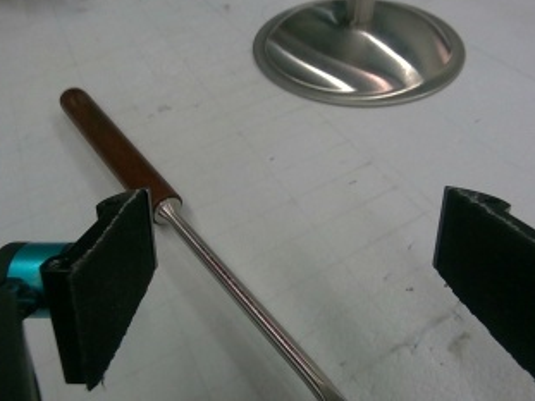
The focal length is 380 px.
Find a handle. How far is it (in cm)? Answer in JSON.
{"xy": [138, 176], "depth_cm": 18.0}
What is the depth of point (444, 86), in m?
0.232
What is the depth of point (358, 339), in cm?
13.8
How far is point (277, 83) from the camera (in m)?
0.246
